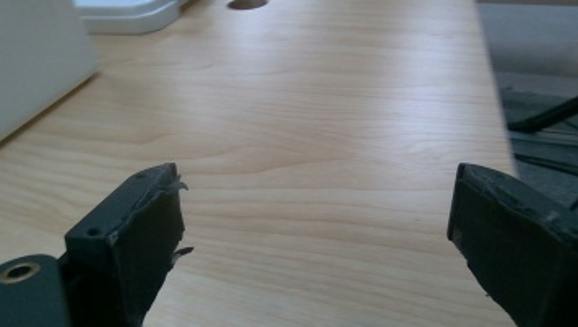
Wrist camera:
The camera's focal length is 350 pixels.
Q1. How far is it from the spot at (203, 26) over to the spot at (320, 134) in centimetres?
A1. 23.3

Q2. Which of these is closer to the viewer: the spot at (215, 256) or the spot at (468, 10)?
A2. spot at (215, 256)

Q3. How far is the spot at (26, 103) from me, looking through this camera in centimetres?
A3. 23.9

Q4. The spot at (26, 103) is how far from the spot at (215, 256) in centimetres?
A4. 19.1

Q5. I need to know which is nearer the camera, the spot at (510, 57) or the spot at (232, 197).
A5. spot at (232, 197)

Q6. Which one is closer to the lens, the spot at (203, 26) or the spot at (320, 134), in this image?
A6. spot at (320, 134)

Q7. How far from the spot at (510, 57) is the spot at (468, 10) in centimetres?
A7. 126.7

